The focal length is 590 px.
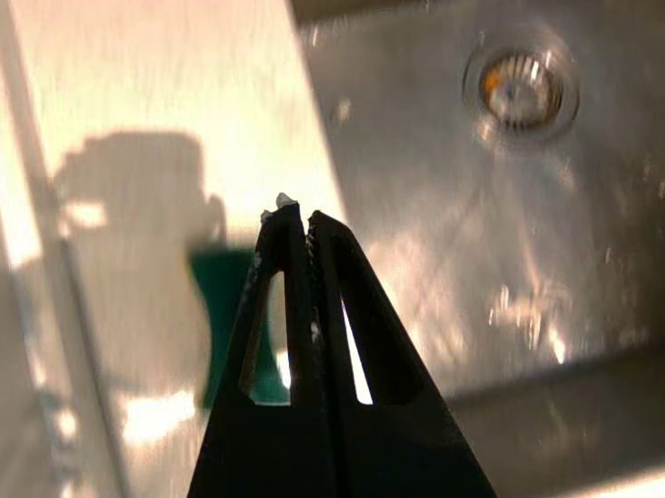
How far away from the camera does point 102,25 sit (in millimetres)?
317

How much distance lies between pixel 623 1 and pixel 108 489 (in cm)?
64.3

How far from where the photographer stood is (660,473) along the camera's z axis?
1.164ft

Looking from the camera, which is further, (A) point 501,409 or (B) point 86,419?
(A) point 501,409

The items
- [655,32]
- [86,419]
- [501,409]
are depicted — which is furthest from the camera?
[655,32]

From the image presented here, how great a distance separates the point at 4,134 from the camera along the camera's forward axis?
291 mm

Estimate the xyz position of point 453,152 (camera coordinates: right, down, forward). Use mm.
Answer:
(114, -93, 585)

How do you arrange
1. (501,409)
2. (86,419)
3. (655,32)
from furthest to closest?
(655,32), (501,409), (86,419)

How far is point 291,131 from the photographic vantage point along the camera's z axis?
328 mm

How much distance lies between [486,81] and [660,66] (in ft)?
0.581

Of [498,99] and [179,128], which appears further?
[498,99]

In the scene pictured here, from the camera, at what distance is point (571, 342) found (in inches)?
22.70

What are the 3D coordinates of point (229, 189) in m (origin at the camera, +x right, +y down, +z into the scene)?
(-0.058, -0.033, 0.319)

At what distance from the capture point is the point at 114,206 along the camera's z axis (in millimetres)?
305

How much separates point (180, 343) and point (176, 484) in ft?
0.235

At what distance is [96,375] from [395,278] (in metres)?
0.324

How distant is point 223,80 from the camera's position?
1.068ft

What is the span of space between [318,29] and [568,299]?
35.7 cm

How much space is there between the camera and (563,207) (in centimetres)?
59.9

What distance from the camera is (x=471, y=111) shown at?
591 millimetres

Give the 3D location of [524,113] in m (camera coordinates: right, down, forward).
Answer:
(0.184, -0.132, 0.600)

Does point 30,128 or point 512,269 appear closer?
point 30,128

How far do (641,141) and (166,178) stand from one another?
0.504 metres
